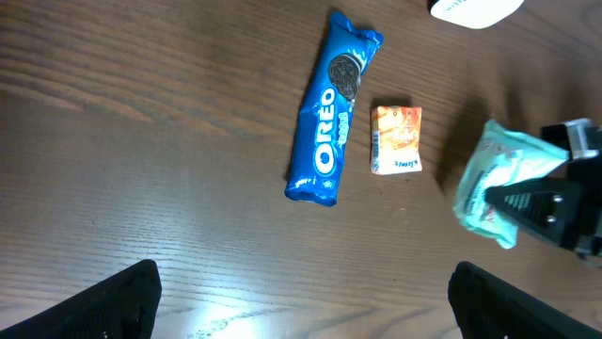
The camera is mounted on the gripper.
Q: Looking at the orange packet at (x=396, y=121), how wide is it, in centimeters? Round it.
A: 5cm
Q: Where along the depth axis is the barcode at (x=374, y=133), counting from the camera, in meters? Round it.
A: 0.34m
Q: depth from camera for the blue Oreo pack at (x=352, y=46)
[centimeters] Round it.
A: 31cm
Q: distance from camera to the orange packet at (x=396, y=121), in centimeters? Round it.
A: 33cm
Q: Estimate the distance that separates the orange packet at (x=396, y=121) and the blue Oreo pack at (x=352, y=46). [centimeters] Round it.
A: 9cm
